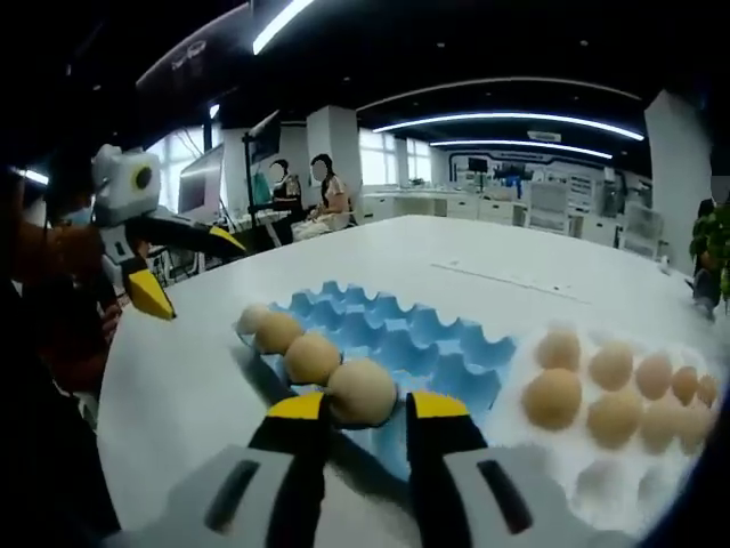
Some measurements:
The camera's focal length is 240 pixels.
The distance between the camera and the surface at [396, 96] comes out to 3.33 meters.
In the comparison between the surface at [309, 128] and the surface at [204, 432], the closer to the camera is the surface at [204, 432].
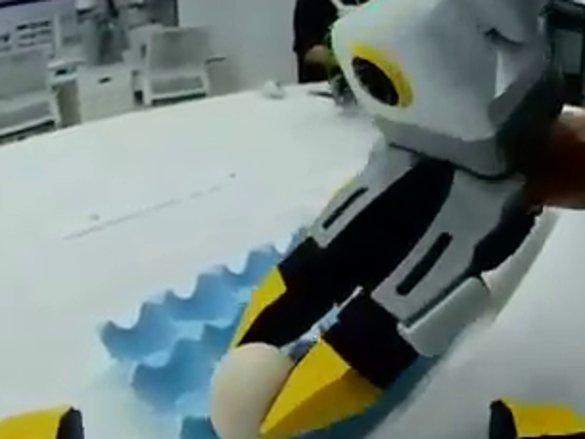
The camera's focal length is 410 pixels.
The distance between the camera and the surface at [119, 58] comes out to 2.99 meters.
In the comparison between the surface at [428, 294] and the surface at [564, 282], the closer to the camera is the surface at [428, 294].
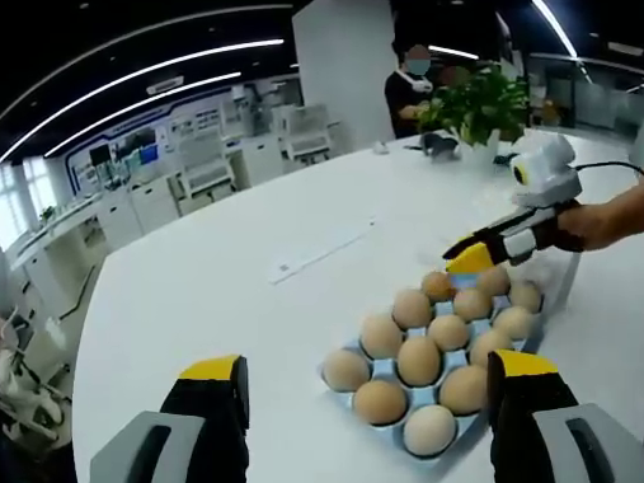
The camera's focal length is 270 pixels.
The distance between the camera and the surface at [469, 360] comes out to 0.20 meters.
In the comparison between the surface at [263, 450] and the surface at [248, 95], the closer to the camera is the surface at [263, 450].
